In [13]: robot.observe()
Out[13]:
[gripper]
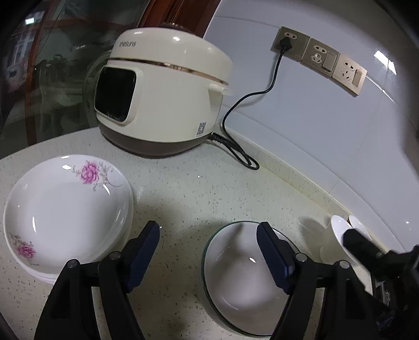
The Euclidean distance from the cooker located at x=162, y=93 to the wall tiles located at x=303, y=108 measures 31.5 centimetres.
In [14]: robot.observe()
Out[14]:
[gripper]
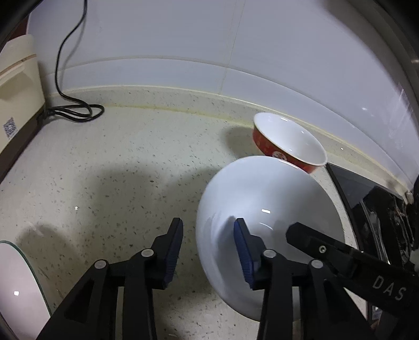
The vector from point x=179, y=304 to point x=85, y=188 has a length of 13.8 centimetres.
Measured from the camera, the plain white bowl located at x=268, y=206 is 13.5 centimetres away.
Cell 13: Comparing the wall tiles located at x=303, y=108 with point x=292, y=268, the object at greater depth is the wall tiles located at x=303, y=108.
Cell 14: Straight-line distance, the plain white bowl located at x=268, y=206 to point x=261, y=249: 6.6 centimetres.
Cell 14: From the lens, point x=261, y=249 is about 7.4 centimetres away.
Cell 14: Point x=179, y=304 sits 8.4 centimetres from the camera.
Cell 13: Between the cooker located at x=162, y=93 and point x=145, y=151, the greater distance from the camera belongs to point x=145, y=151.
